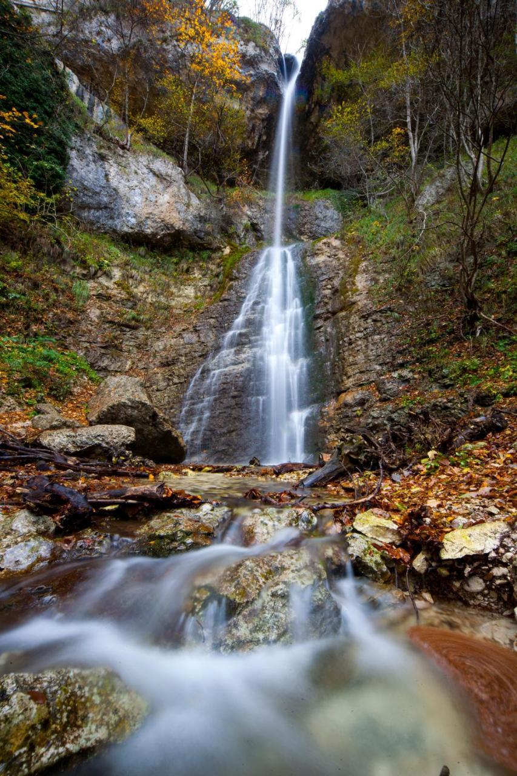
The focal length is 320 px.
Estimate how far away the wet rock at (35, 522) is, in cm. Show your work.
Edge pixels: (12, 518), (54, 531)
Actual size: about 37.8 cm
Size in the image = sqrt((54 - 12)^2 + (531 - 518)^2) = 44 px
Depth = focal length * actual size / size in the image = 320 * 37.8 / 44 = 274.9 cm
